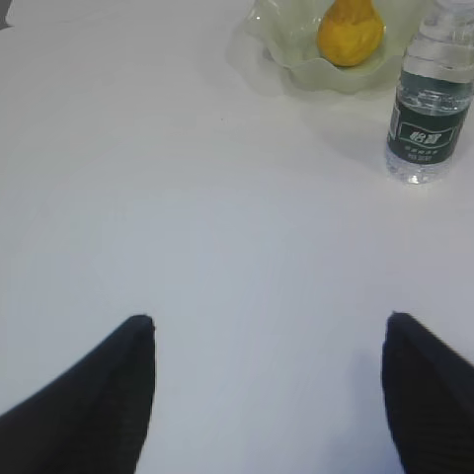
left/right distance from the fingertips to the bottle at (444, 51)
1: 5.1 inches left
2: 5.1 inches right
-> 2
If we only count the gripper's forward direction, how far is the bottle from the fingertips?
1: 4.8 inches
2: 10.9 inches
3: 7.2 inches
-> 2
Does the hand have to go higher or lower in its camera image to point at the bottle?
1: up
2: down
-> 1
